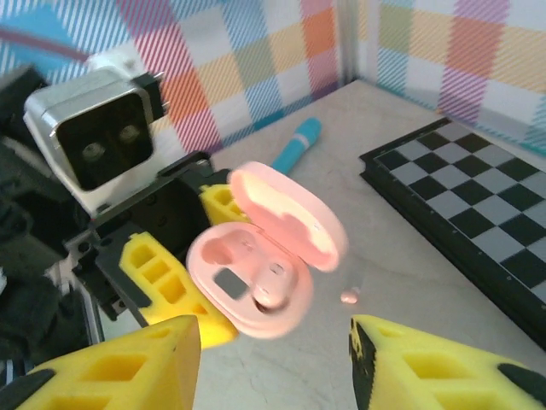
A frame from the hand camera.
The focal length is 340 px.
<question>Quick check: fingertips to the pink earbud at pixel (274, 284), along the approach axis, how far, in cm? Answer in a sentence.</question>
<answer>The forward distance from the fingertips along the gripper's axis to the pink earbud at pixel (274, 284) is 3.8 cm.</answer>
